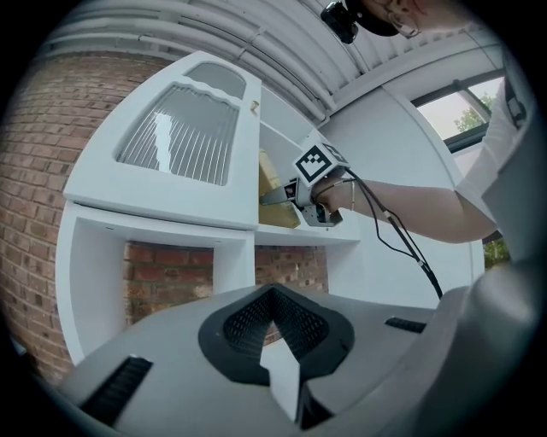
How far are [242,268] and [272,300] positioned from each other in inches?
4.94

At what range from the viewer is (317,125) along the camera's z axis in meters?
1.210

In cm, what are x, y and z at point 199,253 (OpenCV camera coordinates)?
(-26.2, 12.4, 41.1)

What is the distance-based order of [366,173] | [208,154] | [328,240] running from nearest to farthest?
[208,154] < [328,240] < [366,173]

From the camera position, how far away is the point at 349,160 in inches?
42.39

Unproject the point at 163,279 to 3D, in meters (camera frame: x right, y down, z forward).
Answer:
(-0.351, 0.194, 0.315)

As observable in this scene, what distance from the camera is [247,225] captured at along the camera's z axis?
0.679ft

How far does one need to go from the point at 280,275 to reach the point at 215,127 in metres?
0.653

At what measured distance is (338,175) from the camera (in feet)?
0.678

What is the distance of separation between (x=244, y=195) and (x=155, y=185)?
13.3 cm

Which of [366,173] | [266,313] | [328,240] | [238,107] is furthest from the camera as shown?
[366,173]

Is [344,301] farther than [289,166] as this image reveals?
No

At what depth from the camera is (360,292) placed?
1.971 feet

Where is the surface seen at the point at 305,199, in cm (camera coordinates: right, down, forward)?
(6.0, -3.7, 23.7)

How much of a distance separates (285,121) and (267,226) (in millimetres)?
651

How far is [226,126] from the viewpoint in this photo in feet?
0.761

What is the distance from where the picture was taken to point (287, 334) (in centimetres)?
7.6

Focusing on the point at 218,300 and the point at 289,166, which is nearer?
the point at 218,300

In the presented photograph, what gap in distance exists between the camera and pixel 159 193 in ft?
0.431

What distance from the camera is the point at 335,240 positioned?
495mm

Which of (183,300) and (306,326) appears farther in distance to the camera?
(183,300)

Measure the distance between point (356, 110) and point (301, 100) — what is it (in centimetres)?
67.7

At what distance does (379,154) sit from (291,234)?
3.954ft
